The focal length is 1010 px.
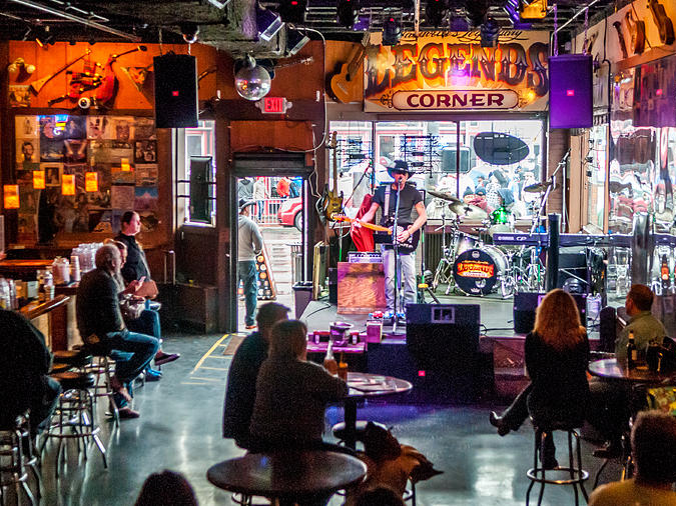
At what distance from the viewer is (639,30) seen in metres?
9.41

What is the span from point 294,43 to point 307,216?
223 cm

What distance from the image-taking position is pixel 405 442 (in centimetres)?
813

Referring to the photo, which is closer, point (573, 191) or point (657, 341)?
point (657, 341)

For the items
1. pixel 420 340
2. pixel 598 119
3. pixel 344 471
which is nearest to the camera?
pixel 344 471

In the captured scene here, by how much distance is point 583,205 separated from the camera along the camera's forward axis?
1272 cm

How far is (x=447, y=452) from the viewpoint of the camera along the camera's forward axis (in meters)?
7.87

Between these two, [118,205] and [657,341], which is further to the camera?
[118,205]

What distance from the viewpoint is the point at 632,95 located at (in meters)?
9.76

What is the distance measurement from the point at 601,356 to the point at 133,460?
3617 millimetres

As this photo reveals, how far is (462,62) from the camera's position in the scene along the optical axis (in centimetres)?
1312

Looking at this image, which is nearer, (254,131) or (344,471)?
(344,471)

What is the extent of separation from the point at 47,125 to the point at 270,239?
195 inches

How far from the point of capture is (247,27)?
9.18 m

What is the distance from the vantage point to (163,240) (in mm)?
13079

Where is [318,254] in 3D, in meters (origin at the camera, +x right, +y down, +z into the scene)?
(-0.22, 0.02, 11.87)

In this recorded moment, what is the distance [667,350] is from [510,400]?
3183mm

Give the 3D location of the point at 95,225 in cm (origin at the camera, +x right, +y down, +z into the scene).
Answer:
(-314, -36, 1306)

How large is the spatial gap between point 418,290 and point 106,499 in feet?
16.2

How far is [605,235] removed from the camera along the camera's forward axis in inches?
411

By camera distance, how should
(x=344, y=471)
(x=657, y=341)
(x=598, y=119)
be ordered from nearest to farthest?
(x=344, y=471) → (x=657, y=341) → (x=598, y=119)

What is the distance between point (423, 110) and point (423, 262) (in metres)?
2.49

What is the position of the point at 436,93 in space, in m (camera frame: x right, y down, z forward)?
(1.30, -2.11, 13.31)
